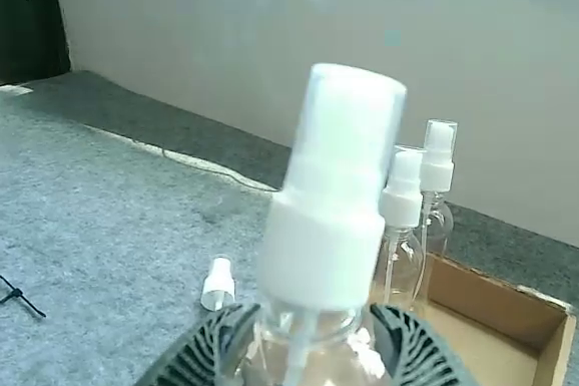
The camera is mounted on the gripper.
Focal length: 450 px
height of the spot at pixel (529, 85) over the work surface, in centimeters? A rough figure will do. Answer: 13 centimetres.
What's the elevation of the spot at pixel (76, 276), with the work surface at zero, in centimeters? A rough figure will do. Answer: 0 centimetres.
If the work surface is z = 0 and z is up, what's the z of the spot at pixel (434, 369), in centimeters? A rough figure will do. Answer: 17 centimetres.
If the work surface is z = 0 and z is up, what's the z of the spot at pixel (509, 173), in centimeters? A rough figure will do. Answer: 5 centimetres.
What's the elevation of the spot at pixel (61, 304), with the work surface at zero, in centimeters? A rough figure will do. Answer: 0 centimetres.
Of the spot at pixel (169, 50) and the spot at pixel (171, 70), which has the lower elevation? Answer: The spot at pixel (171, 70).
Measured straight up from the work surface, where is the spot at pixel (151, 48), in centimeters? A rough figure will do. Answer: 7 centimetres.
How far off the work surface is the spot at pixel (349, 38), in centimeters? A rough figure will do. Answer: 14 centimetres.
